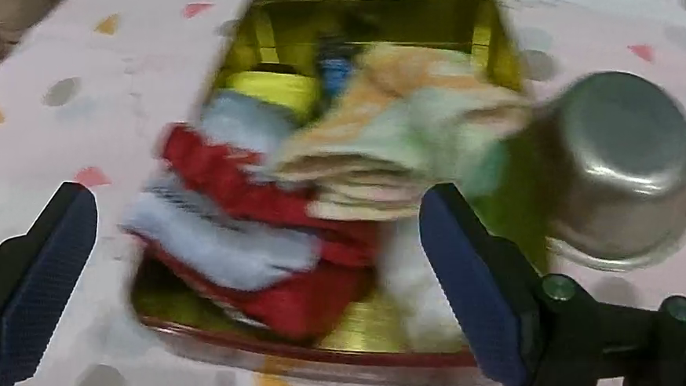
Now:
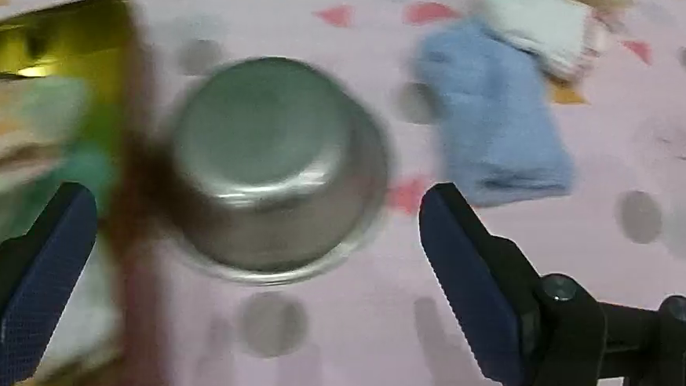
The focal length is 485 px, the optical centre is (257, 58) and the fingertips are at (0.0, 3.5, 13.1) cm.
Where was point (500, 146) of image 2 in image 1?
out of view
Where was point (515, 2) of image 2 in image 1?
out of view
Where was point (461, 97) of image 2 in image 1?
out of view
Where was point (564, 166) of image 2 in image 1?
out of view
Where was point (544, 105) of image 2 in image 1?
out of view
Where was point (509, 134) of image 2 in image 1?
out of view
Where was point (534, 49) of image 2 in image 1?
out of view
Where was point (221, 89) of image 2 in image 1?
[599, 91]
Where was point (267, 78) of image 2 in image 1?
[634, 88]
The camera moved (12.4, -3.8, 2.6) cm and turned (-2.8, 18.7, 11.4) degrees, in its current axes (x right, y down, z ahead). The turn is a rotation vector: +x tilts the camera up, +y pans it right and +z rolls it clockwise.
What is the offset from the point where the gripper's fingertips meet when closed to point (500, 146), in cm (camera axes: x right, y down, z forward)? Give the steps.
In image 1: out of view, so can't triangulate
Depth by eye ~ 20.7 cm
Right of the camera ~ 11.5 cm
Down from the camera ~ 4.2 cm
Offset = (right, down, depth) - fingertips = (11.5, 4.2, 20.7) - (0.0, 3.5, 13.1) = (11.5, 0.7, 7.6) cm
Between the fingers? no
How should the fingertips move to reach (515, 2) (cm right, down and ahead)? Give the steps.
In image 1: out of view, so can't triangulate
Depth by eye ~ 26.2 cm
Right of the camera ~ 15.6 cm
Down from the camera ~ -3.4 cm
Offset = (right, down, depth) - fingertips = (15.6, -3.4, 26.2) - (0.0, 3.5, 13.1) = (15.6, -6.9, 13.1) cm
Between the fingers? no
